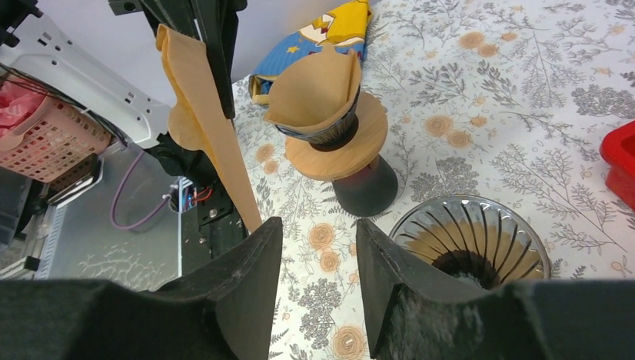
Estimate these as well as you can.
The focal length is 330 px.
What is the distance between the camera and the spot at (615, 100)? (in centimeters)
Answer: roughly 40.7 cm
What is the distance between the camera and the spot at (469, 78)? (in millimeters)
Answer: roughly 515 mm
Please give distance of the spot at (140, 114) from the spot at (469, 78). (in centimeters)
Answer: roughly 49.4 cm
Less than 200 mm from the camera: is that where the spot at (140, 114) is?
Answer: no
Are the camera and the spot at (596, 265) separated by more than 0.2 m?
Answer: yes
